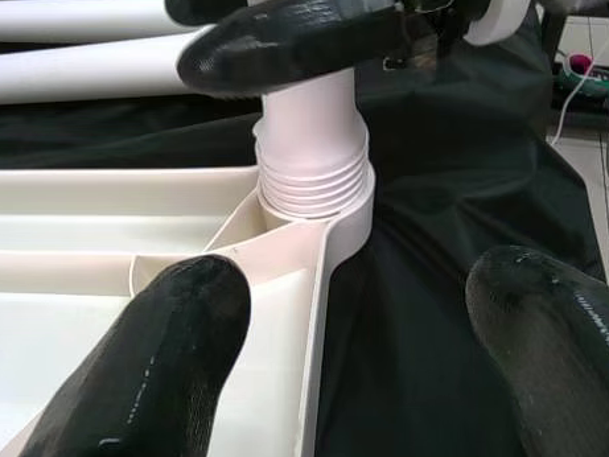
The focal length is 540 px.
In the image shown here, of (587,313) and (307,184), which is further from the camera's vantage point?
(307,184)

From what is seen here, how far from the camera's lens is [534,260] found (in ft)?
0.282

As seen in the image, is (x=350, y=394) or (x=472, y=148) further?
(x=472, y=148)

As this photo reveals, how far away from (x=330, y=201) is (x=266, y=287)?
0.156 feet

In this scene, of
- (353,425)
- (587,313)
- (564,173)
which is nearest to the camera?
(587,313)

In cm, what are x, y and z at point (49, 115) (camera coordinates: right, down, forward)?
(-17.1, -7.6, 36.4)

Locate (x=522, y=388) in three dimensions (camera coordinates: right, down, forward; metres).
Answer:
(0.035, 0.025, 0.084)

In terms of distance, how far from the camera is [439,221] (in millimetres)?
268

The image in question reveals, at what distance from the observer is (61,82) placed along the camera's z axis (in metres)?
0.352

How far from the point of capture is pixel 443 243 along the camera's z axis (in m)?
0.259

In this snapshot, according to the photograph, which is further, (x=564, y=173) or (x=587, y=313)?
(x=564, y=173)

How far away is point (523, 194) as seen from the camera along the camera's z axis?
27.0cm

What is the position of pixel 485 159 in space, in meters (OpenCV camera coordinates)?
(0.098, -0.037, 0.289)

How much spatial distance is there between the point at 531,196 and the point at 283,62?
0.174 metres

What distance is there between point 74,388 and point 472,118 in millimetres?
287

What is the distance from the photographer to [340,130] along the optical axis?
0.710 ft

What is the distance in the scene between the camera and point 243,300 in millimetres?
100

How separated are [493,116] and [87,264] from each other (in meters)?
0.230

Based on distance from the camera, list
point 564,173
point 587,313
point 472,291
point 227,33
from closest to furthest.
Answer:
point 587,313 → point 472,291 → point 227,33 → point 564,173

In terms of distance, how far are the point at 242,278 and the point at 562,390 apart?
0.057 metres

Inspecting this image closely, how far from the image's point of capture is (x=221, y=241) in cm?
24.2

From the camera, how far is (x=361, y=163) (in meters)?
0.232

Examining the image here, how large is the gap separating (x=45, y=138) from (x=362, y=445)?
27.7 centimetres
